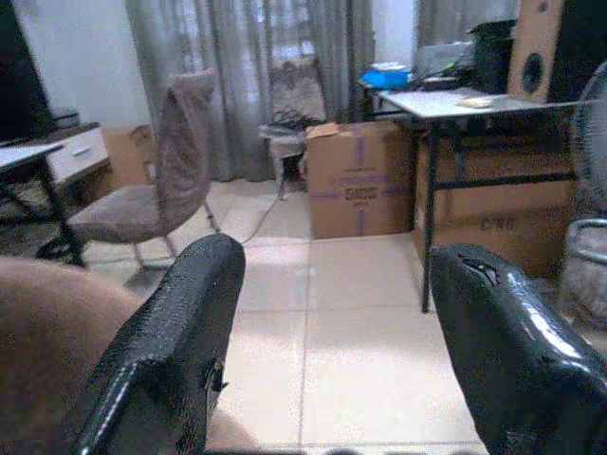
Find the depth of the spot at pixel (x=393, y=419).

roughly 96.4 cm

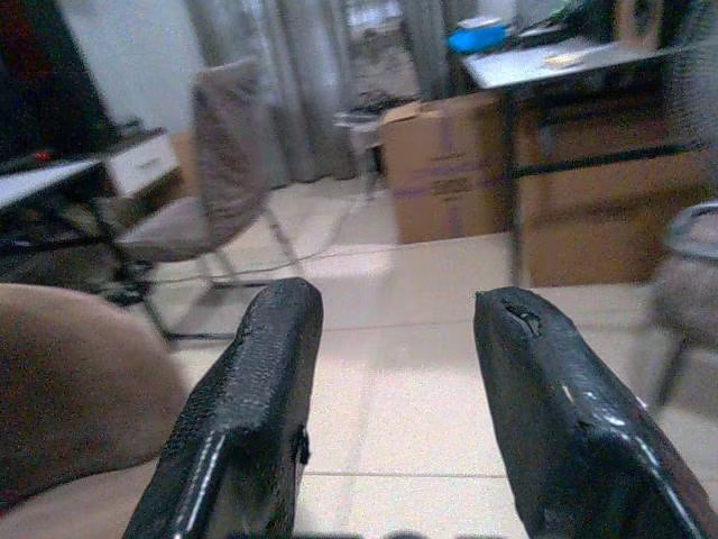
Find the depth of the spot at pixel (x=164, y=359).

roughly 70.0 cm

